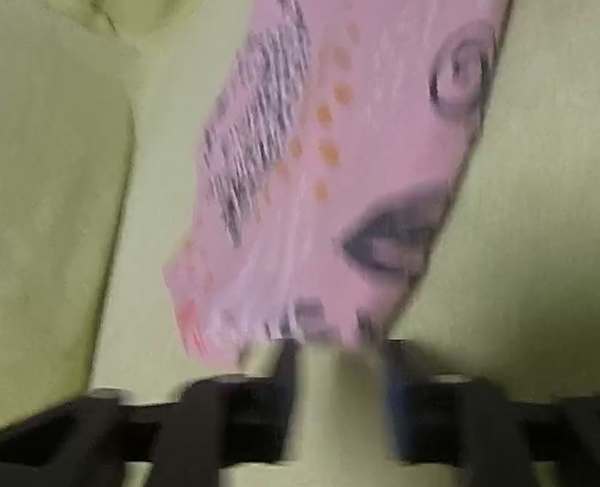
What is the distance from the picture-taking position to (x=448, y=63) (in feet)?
0.629

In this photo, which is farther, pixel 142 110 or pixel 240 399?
pixel 142 110

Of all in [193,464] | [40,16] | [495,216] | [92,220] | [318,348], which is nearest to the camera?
[193,464]

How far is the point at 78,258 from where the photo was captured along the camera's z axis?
0.501m

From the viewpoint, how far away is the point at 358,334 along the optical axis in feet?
0.611

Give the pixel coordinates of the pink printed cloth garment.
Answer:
(353,87)

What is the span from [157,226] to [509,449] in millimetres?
384

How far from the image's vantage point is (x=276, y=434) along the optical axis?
107 millimetres

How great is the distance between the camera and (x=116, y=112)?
62.4 cm

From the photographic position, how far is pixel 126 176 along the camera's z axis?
1.909 ft

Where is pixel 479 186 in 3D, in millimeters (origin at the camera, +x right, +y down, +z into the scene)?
(56, -18, 180)

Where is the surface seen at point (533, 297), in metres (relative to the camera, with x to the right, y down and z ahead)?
(0.062, 0.015, 0.150)

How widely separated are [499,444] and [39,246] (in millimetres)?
478

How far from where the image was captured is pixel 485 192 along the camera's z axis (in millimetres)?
177

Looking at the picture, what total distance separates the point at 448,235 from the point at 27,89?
534mm

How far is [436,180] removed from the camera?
186mm

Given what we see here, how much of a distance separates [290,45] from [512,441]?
0.791 feet

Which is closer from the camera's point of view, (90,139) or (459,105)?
(459,105)
